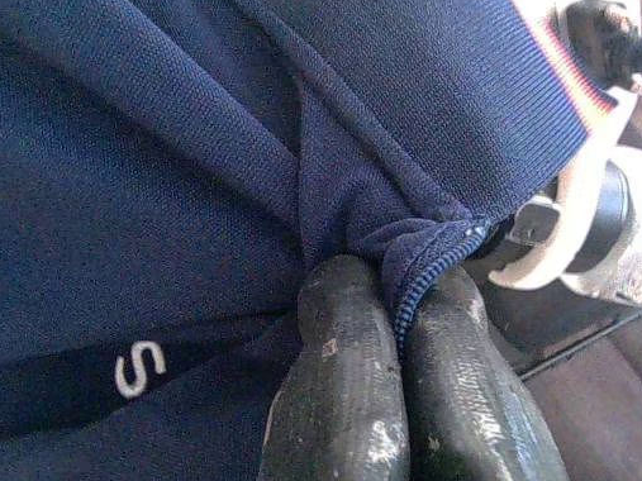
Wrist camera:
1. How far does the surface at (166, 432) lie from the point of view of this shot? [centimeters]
10.1 centimeters
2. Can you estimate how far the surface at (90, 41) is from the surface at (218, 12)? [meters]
0.023 meters
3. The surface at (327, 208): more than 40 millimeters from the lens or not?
yes
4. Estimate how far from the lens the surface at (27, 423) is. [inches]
4.4 inches
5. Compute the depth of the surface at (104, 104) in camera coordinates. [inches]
3.9 inches
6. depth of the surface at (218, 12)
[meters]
0.097 meters
